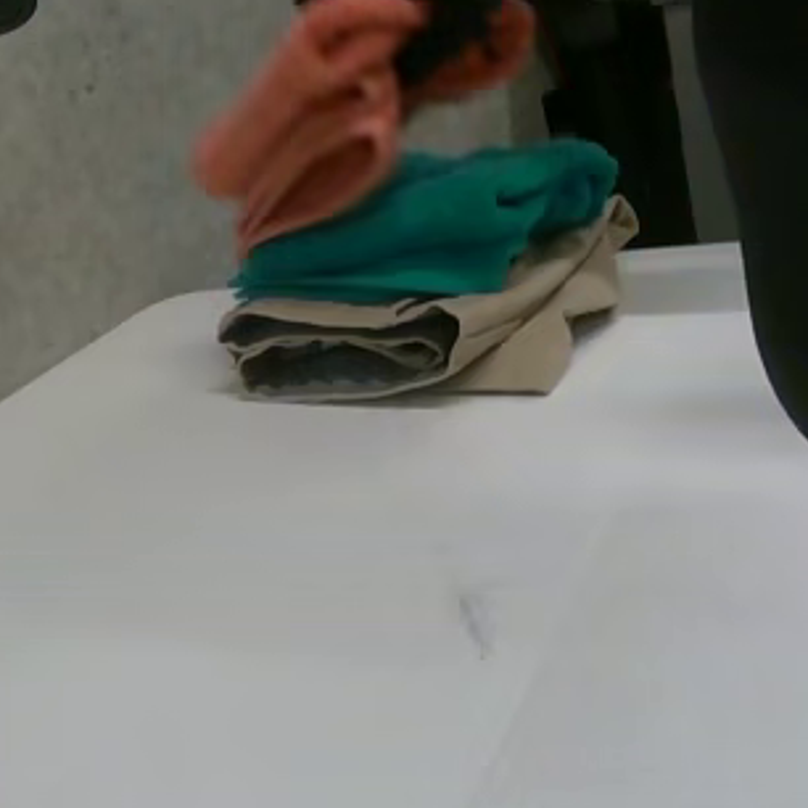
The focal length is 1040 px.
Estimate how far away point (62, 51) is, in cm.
92.4
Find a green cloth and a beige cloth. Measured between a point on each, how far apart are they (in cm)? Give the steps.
Green cloth: pixel (444, 228), depth ≈ 59.0 cm
Beige cloth: pixel (492, 341), depth ≈ 58.6 cm
Gap in the image plane ≈ 7.0 cm
Depth gap = 59.0 - 58.6 = 0.4 cm
Straight-line distance = √(gap in the image plane² + depth gap²) = √(7.0² + 0.4²) = 7.0 cm
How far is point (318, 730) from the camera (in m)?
0.372
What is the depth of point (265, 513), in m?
0.534
